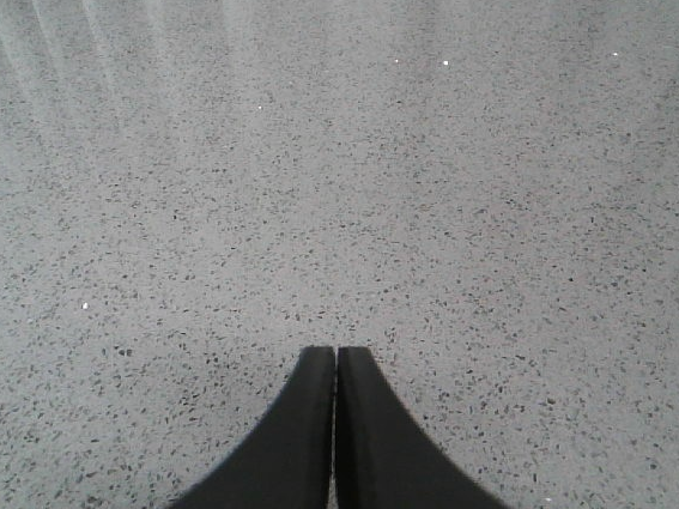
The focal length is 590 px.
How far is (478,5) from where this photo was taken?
1.697ft

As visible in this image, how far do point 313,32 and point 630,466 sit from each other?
39.0 cm

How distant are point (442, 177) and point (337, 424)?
272 millimetres

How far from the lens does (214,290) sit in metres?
0.305

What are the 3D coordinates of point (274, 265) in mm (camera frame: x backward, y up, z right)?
(-316, -6, -35)

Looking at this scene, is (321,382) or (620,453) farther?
(620,453)

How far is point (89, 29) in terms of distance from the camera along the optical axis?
1.618 ft

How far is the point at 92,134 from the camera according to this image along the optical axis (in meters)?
0.396

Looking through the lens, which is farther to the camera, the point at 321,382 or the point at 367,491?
the point at 321,382

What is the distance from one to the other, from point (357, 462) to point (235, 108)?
37.0 centimetres

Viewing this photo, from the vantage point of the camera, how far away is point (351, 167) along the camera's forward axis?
1.220ft

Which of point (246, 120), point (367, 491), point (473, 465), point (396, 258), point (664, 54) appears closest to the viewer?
point (367, 491)

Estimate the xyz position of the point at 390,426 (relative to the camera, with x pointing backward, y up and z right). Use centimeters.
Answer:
(-8.4, -2.4, 0.7)

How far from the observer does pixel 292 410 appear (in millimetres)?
90

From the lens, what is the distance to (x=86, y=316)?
294mm

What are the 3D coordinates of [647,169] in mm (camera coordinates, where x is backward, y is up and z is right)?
(-368, 53, 190)

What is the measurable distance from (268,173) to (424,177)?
3.82 inches

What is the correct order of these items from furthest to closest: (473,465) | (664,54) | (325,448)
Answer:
(664,54) > (473,465) > (325,448)

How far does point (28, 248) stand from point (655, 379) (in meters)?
0.324

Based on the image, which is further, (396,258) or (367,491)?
(396,258)

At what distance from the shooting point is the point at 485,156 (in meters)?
0.378

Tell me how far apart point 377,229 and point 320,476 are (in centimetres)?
25.1

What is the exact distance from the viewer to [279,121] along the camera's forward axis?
40.5cm
